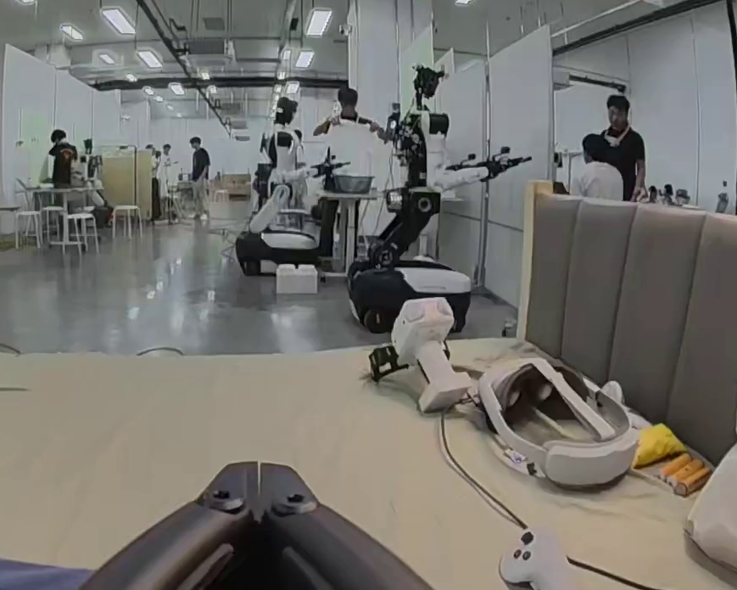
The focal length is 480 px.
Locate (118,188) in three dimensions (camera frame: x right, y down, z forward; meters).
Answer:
(-3.377, -1.439, 5.822)

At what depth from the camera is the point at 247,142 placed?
6406 mm

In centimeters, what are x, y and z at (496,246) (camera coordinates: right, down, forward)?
(91.4, -32.7, 336.1)

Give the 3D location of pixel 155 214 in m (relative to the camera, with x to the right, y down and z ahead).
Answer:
(-2.872, -1.088, 6.021)

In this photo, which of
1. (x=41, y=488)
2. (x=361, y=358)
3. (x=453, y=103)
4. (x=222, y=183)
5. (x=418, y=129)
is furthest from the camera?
(x=222, y=183)

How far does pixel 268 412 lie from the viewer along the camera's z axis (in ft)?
2.486

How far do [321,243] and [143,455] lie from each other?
3.557 metres

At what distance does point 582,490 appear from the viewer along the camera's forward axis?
0.575m

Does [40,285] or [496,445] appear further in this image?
[40,285]

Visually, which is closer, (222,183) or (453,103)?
(453,103)

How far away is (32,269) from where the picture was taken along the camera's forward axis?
3658 millimetres

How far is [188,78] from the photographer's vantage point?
6.160m

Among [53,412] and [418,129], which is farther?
[418,129]

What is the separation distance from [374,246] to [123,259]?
278.6 cm

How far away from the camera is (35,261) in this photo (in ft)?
12.932

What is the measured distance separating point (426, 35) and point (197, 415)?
3.564 meters

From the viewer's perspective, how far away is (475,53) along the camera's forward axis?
20.836ft

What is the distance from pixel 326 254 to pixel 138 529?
3701 millimetres

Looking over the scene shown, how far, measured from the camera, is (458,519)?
1.728 ft

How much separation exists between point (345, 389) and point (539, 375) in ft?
1.114

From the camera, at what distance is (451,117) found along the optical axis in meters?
3.950

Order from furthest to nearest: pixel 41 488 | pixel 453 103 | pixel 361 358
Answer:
pixel 453 103
pixel 361 358
pixel 41 488

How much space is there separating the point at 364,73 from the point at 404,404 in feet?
18.191
